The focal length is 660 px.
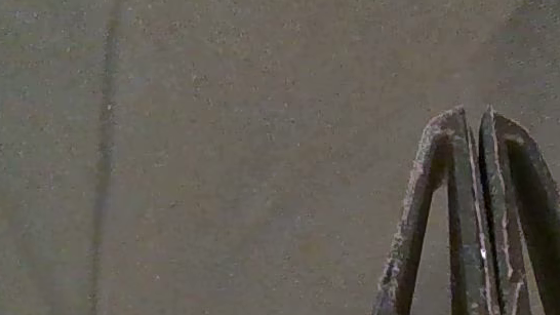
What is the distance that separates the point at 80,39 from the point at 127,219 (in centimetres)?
5.9

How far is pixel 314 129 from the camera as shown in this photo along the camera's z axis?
0.201 metres

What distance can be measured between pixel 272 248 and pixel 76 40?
0.089m

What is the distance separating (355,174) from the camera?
0.199 m

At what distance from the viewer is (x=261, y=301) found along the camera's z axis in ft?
0.720

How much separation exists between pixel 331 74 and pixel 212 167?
0.160 feet

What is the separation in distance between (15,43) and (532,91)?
163mm

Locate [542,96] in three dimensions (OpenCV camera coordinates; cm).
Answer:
(7.3, -1.7, 17.6)

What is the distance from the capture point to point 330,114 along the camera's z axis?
0.650 ft

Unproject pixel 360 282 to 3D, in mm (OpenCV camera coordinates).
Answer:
(26, 39, 206)

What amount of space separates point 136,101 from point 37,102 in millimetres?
35

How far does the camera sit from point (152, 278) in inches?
9.12

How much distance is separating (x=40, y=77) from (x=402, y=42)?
0.118 m

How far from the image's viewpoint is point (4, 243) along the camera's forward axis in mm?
248

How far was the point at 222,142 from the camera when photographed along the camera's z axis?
0.696 ft

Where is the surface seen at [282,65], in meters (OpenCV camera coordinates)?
(0.002, -0.027, 0.201)

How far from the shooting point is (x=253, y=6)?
20.1cm

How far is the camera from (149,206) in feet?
0.742
